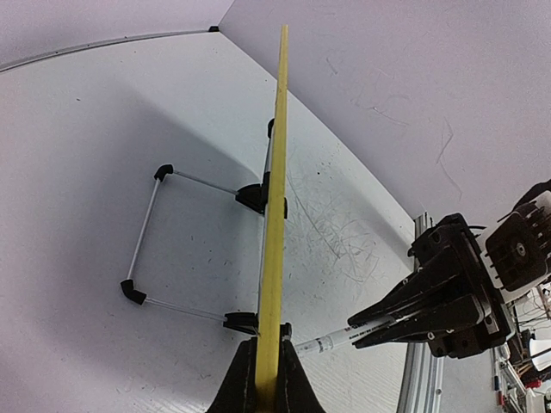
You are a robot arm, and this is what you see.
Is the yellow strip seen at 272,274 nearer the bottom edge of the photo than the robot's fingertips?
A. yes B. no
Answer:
B
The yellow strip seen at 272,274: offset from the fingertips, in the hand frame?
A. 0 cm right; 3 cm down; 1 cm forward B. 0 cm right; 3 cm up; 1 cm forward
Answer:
B
